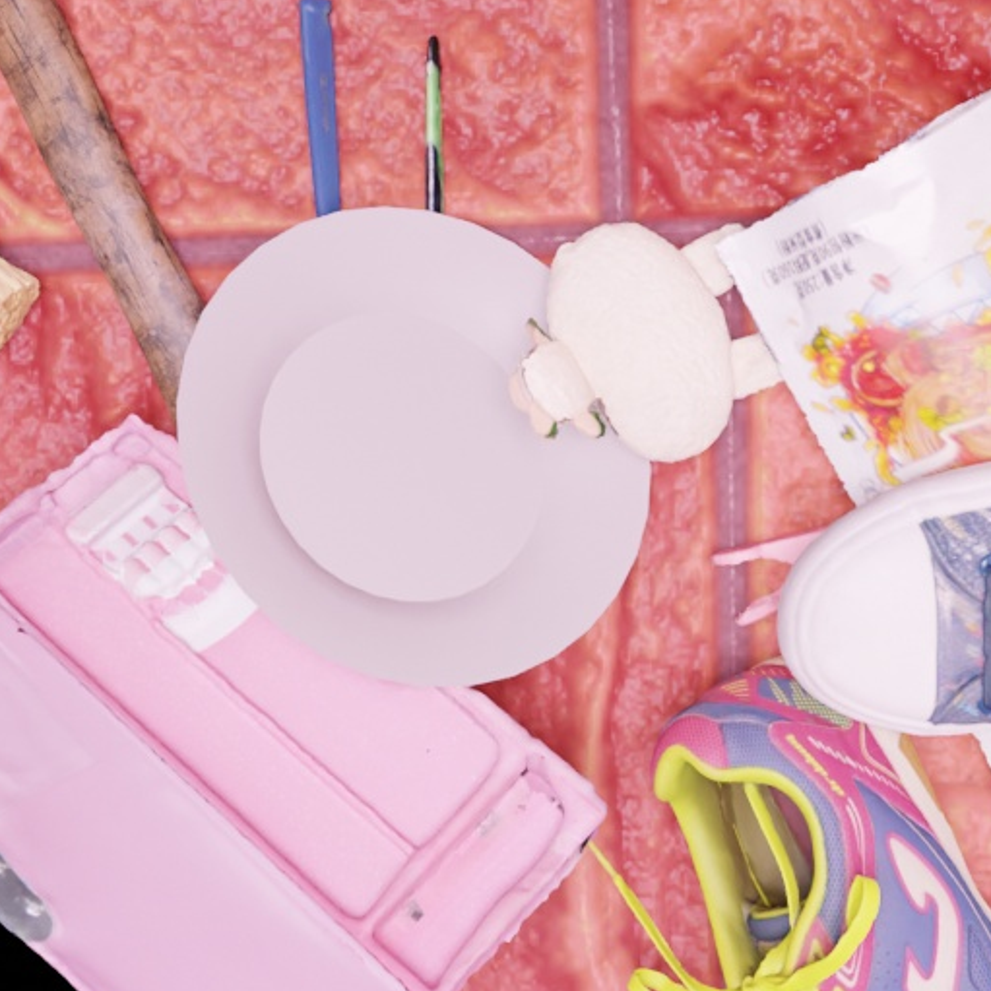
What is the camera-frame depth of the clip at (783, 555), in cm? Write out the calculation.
Edges: (713, 556), (829, 529)
True size parallel to the image plane ≈ 4.2 cm
Size in pixels = √((829 − 713)² + (556 − 529)²) = 119 px
Focal length ≈ 1780 px
Depth = focal length × true size ÷ size in pixels = 1780 × 4.2 ÷ 119 = 62.8 cm
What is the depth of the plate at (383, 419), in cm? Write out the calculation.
Edges: (181, 463), (651, 466)
True size parallel to the image plane ≈ 16.4 cm
Size in pixels = √((651 − 181)² + (466 − 463)²) = 470 px
Depth = focal length × true size ÷ size in pixels = 1780 × 16.4 ÷ 470 = 62.1 cm
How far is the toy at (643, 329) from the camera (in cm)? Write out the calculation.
Edges: (511, 380), (779, 380)
True size parallel to the image plane ≈ 9.4 cm
Size in pixels = 779 − 511 = 268 px
Depth = focal length × true size ÷ size in pixels = 1780 × 9.4 ÷ 268 = 62.4 cm
